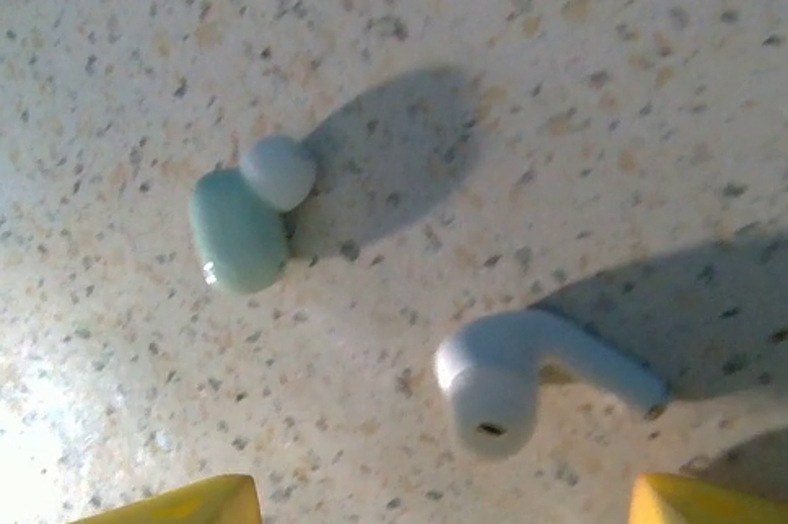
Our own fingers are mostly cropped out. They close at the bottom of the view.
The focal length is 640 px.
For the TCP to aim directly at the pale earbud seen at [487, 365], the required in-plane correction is 0.6 cm right and 2.0 cm up.
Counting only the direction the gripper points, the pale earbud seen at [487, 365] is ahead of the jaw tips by 0.7 cm.
